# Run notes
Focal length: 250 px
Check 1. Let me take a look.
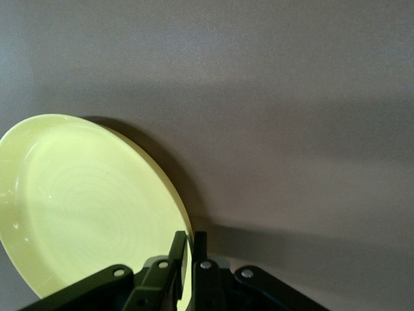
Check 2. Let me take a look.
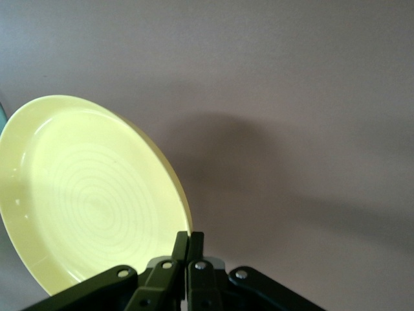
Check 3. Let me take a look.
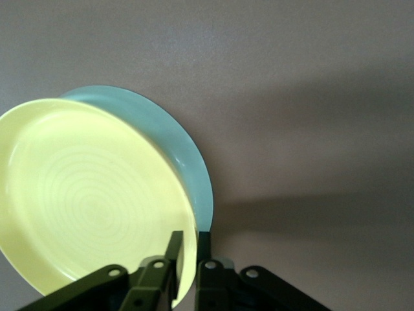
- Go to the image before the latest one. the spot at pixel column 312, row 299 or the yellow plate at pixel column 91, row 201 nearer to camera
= yellow plate at pixel column 91, row 201
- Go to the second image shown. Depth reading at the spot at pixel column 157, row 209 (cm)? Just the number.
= 17.8
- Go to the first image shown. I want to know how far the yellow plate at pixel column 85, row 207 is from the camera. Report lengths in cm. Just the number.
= 19.3
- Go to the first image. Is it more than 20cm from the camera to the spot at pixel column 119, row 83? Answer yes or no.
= No
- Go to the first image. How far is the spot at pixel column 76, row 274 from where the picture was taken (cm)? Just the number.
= 21.5
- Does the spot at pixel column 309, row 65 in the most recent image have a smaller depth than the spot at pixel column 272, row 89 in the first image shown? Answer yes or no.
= No
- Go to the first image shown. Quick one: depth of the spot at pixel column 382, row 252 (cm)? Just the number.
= 13.4
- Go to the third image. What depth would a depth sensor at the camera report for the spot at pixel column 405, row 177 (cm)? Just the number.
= 16.0
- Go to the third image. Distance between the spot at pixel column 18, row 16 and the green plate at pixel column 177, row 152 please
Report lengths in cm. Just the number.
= 16.6
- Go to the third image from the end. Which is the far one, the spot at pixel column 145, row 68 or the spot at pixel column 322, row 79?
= spot at pixel column 145, row 68
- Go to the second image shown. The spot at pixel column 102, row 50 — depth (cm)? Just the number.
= 31.8
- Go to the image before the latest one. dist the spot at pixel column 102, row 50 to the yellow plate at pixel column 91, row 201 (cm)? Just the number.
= 21.2
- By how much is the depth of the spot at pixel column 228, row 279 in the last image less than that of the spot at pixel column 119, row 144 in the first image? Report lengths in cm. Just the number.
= 5.3
